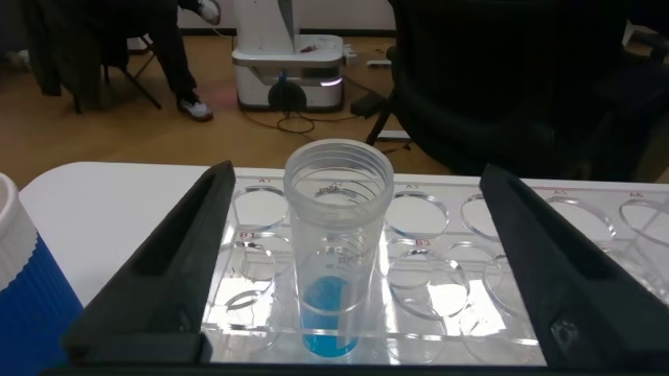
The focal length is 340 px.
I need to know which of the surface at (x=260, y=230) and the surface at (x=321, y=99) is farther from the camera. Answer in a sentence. Of the surface at (x=260, y=230) and the surface at (x=321, y=99), the more distant from the viewpoint is the surface at (x=321, y=99).
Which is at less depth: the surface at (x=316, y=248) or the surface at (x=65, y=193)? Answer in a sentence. Of the surface at (x=316, y=248) and the surface at (x=65, y=193), the one in front from the camera's view is the surface at (x=316, y=248).
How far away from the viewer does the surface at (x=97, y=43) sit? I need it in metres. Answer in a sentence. The distance from the camera to the surface at (x=97, y=43) is 1.650 meters.
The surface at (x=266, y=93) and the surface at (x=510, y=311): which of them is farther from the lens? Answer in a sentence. In terms of distance to the camera, between the surface at (x=266, y=93) and the surface at (x=510, y=311) the larger belongs to the surface at (x=266, y=93).
